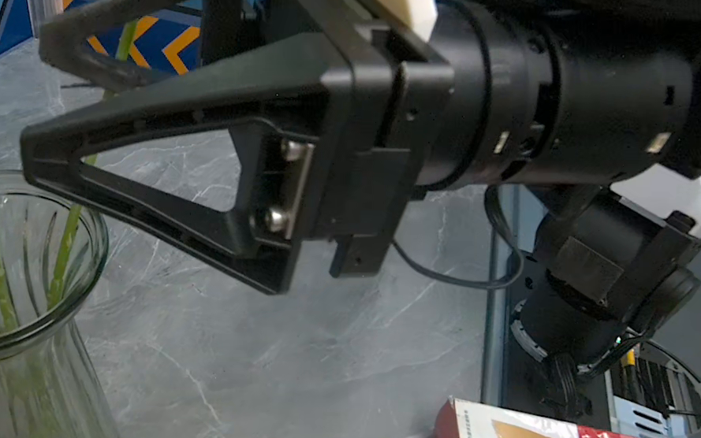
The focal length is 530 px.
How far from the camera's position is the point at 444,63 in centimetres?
14.1

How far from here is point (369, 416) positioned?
0.430 metres

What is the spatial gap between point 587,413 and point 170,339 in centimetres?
32.0

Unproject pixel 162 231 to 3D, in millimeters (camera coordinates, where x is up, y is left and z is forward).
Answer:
(-3, 52, 140)

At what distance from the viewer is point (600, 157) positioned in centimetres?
20.8

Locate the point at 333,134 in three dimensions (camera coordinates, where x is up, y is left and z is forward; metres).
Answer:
(0.019, 0.005, 0.133)

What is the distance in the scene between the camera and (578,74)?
192 mm

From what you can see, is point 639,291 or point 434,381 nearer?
point 639,291

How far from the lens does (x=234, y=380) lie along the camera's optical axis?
1.366 feet

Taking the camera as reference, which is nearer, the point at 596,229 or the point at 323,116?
the point at 323,116

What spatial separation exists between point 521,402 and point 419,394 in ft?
0.246

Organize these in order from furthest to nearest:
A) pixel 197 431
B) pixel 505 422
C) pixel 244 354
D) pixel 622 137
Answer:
pixel 244 354
pixel 505 422
pixel 197 431
pixel 622 137

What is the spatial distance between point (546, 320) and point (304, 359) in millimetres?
190

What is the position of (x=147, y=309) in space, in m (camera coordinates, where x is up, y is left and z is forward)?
(-0.075, 0.176, 0.440)

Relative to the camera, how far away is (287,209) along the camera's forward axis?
144 millimetres

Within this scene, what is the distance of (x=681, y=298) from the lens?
42.5 cm

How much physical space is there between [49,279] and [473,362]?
0.369m

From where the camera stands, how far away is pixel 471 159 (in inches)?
7.25

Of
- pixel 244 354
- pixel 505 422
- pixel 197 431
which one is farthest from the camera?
pixel 244 354

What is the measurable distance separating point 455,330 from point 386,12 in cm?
39.4

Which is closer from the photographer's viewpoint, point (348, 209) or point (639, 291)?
point (348, 209)

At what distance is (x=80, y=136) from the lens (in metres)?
0.121

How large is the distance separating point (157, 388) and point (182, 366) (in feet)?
0.089
